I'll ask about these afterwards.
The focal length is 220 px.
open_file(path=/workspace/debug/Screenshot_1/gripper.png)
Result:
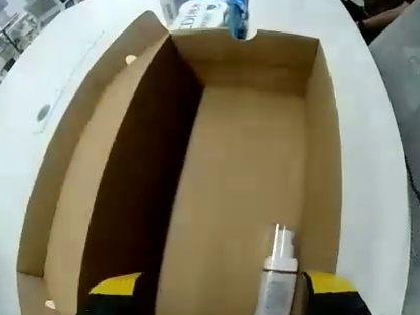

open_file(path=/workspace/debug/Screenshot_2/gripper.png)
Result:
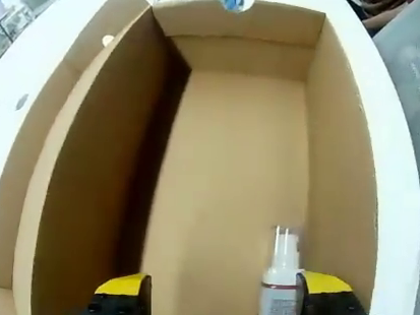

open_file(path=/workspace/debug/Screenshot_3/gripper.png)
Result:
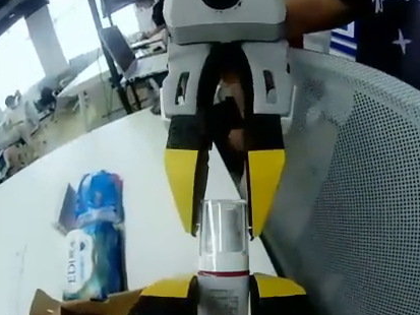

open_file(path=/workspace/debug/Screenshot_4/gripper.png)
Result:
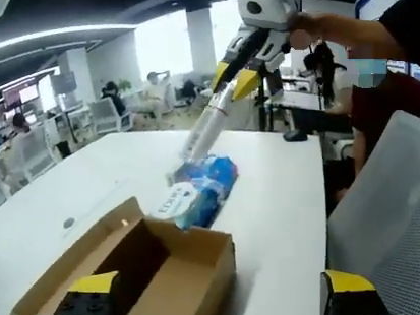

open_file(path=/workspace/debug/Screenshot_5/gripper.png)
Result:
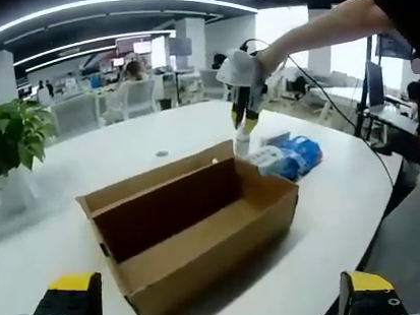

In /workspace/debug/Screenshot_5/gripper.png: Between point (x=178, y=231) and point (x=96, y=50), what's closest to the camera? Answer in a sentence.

For point (x=178, y=231) versus point (x=96, y=50), closer to the camera is point (x=178, y=231).

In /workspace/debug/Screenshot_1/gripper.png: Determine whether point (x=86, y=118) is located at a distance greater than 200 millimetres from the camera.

yes

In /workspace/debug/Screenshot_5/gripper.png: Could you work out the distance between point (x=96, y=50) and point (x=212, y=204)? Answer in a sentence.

From point (x=96, y=50) to point (x=212, y=204) it is 6684 millimetres.

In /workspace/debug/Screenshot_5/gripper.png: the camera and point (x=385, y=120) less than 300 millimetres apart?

no

